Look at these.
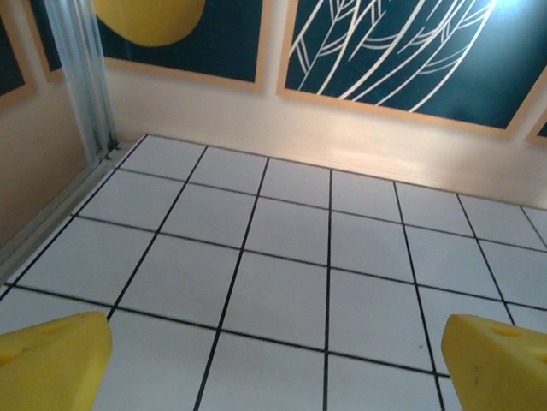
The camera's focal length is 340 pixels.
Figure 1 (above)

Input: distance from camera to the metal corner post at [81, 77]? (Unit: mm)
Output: 462
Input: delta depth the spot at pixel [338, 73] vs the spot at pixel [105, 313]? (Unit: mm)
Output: 138
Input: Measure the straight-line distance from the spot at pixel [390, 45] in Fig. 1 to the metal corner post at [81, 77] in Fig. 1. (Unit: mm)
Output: 412
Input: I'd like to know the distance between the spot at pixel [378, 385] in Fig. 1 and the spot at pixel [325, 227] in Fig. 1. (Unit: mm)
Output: 191
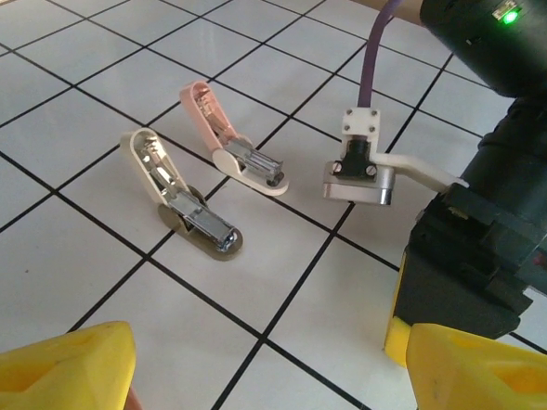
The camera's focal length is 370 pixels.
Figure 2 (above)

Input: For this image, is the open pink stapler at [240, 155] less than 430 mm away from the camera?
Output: yes
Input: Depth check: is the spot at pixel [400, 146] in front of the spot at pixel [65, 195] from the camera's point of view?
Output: no
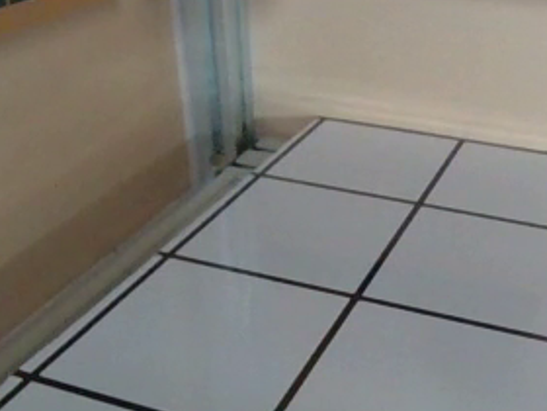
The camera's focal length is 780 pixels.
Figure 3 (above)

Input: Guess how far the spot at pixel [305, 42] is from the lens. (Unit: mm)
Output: 535
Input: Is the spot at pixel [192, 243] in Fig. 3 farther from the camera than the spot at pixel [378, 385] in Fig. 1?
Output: yes
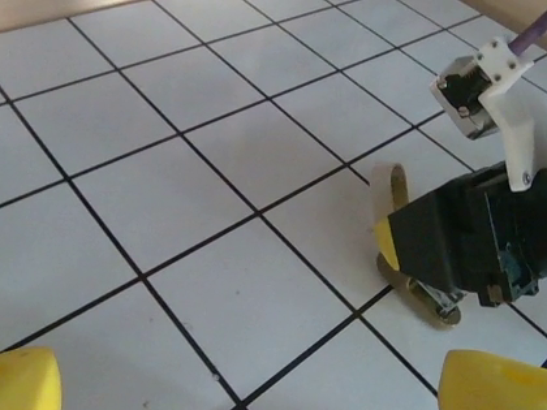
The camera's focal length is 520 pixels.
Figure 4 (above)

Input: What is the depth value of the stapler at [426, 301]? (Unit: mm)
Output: 348
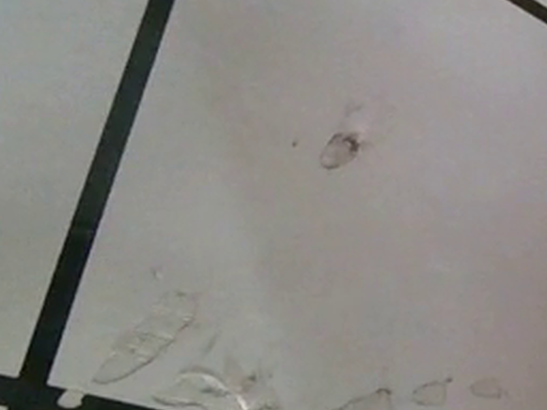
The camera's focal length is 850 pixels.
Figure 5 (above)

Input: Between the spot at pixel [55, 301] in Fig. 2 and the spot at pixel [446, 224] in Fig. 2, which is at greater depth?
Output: spot at pixel [55, 301] in Fig. 2
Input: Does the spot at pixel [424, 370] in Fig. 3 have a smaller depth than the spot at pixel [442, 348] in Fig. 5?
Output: no
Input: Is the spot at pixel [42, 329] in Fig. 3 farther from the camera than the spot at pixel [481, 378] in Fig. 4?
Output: yes
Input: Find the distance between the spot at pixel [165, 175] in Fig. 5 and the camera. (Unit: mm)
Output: 136
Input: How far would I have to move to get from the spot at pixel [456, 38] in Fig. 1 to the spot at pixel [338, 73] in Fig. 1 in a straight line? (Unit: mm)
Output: 141
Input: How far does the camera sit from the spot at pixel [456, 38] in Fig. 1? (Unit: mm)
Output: 399
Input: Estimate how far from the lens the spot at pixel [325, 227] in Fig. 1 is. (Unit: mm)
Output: 429
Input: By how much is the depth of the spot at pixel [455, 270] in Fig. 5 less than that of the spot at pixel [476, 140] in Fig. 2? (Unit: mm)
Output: 220
